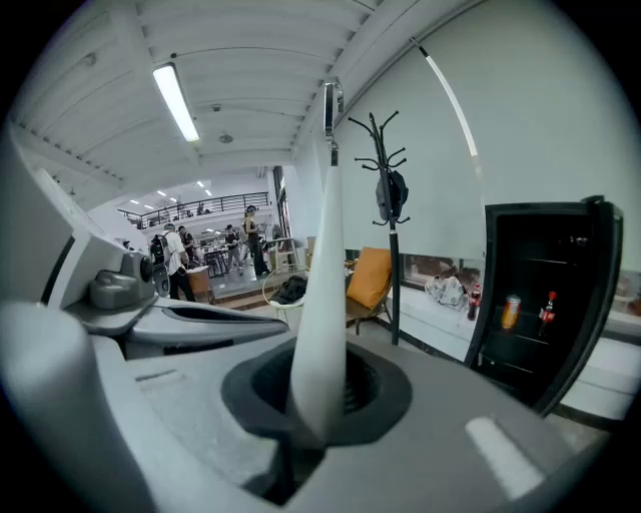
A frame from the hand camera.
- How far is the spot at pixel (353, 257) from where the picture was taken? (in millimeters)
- 2396 mm.
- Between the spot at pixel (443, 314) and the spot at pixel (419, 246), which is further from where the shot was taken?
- The spot at pixel (419, 246).
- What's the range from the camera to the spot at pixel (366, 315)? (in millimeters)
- 1087 mm.
